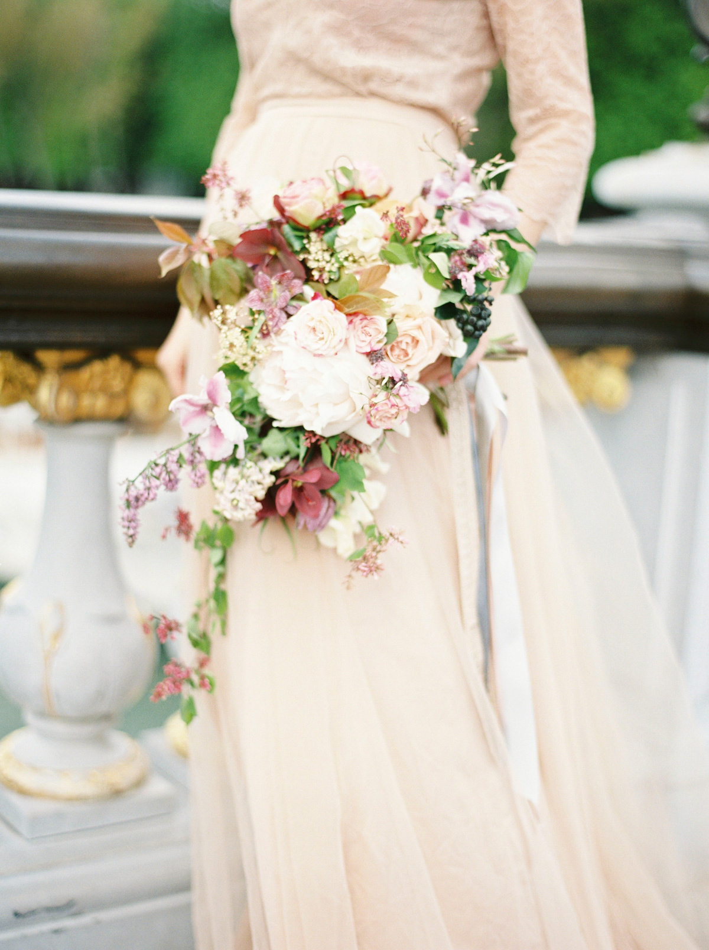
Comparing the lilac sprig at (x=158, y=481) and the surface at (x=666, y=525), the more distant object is the surface at (x=666, y=525).
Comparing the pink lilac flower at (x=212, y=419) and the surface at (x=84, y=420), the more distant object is the surface at (x=84, y=420).
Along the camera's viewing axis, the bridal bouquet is 1.55 m out.
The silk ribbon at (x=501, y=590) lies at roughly 1.72 m from the camera.
